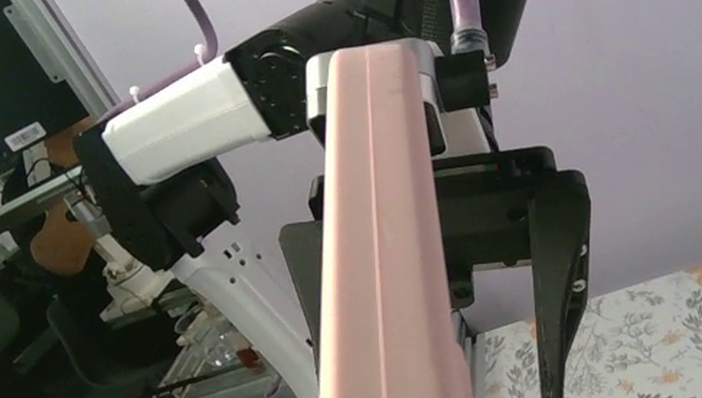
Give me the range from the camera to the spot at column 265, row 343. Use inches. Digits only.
21.3
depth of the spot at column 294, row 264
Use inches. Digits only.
9.4
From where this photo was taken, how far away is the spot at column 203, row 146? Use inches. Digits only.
17.3
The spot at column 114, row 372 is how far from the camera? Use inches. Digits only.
68.0
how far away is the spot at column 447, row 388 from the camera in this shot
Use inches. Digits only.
2.0
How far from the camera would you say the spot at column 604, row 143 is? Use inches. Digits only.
28.9
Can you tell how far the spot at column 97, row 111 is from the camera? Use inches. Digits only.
33.1
